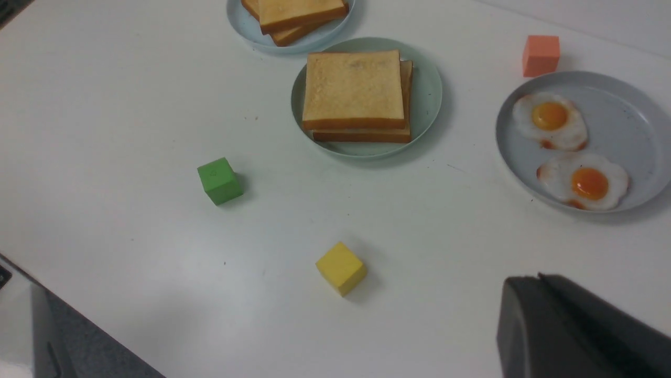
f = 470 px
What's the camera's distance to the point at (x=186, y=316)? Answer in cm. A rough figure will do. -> 50 cm.
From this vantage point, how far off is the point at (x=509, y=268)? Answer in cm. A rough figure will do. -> 48 cm.
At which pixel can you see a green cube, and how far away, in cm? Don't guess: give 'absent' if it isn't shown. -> (x=219, y=181), 53 cm
